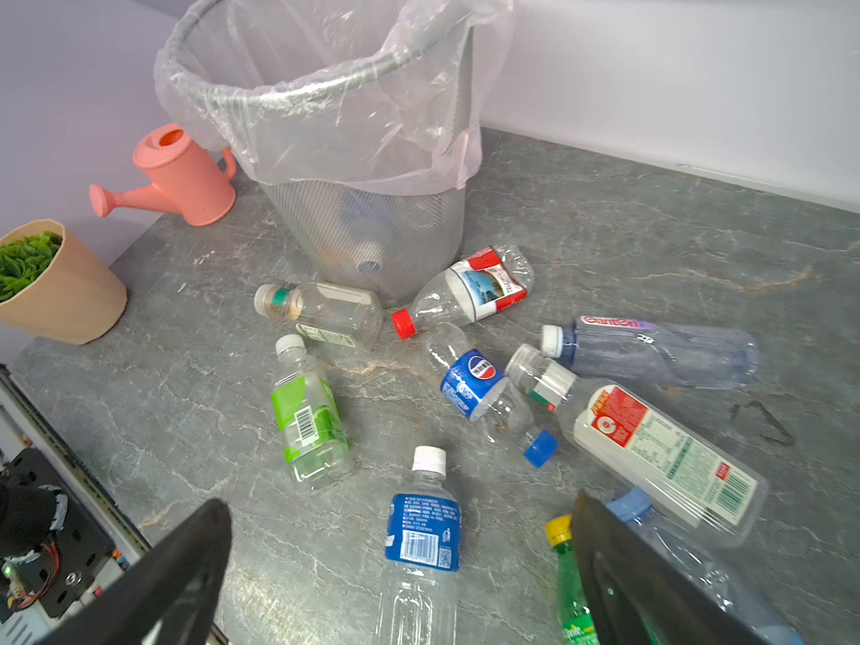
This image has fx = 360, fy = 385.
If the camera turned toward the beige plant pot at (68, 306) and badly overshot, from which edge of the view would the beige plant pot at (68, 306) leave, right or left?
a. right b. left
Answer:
a
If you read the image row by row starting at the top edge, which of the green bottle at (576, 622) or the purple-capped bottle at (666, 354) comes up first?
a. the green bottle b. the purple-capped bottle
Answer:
b
